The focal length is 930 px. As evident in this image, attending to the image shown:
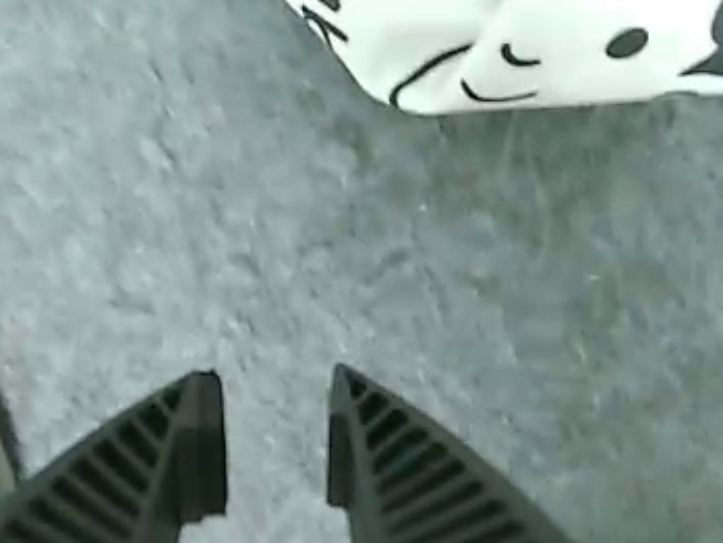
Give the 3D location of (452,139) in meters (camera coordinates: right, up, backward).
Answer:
(0.026, 0.038, -0.269)

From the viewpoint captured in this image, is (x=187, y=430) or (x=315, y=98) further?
(x=315, y=98)

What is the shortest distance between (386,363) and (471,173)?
0.060 meters

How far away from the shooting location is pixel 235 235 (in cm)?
27.4

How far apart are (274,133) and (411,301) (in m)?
0.063

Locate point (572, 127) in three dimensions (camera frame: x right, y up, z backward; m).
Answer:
(0.059, 0.040, -0.267)

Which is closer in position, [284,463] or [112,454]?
[112,454]

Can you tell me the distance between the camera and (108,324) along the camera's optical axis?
0.278m

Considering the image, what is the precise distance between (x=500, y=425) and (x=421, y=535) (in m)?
0.174

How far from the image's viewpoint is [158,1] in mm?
275

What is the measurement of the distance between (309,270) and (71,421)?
0.284 feet

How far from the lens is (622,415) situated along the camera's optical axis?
0.268 metres

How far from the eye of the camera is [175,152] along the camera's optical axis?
0.904ft

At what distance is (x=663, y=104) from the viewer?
0.265 meters

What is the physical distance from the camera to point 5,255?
280 millimetres

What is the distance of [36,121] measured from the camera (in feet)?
0.914

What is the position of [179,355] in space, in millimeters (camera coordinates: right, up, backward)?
(-54, -25, -276)

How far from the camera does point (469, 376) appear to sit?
0.270m

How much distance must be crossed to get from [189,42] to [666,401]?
17.0cm

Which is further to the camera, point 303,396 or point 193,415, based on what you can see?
point 303,396
